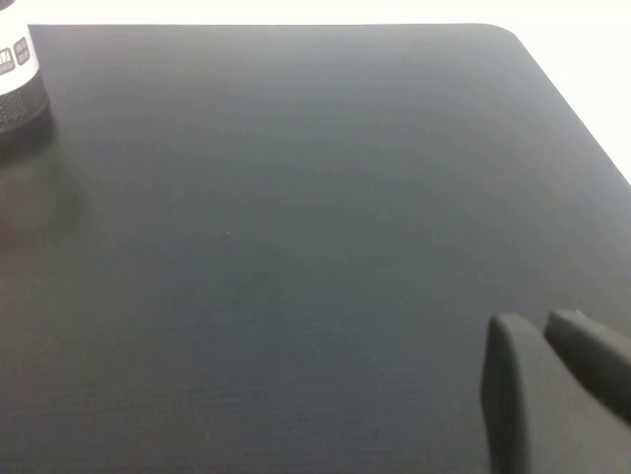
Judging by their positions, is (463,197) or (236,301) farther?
(463,197)

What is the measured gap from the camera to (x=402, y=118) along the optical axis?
0.48 metres

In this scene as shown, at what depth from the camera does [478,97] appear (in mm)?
531

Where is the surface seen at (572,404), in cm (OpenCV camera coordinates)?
(3.7, 2.2, 8.3)

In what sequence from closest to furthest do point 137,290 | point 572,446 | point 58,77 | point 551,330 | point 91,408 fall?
point 572,446
point 551,330
point 91,408
point 137,290
point 58,77

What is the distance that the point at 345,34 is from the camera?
630mm

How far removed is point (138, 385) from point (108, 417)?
0.060ft

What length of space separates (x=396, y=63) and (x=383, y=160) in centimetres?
18.9

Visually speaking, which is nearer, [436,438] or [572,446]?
[572,446]

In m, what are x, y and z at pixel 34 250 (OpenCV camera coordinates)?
(-0.147, 0.004, 0.323)

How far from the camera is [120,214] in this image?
0.35 meters

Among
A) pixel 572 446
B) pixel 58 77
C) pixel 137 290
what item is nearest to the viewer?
pixel 572 446

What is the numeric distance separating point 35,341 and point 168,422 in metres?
0.08

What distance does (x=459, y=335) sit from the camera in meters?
0.30

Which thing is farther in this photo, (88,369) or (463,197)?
(463,197)

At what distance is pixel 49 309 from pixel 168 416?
0.09 meters

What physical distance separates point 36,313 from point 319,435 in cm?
14.8

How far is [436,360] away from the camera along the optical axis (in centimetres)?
28.5

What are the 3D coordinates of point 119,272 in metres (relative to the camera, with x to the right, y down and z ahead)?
(-0.099, 0.015, 0.315)

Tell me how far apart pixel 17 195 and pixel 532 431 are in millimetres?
353

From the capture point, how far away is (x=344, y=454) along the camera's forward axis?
242 millimetres

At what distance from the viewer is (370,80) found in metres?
0.54

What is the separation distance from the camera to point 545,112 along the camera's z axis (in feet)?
1.69
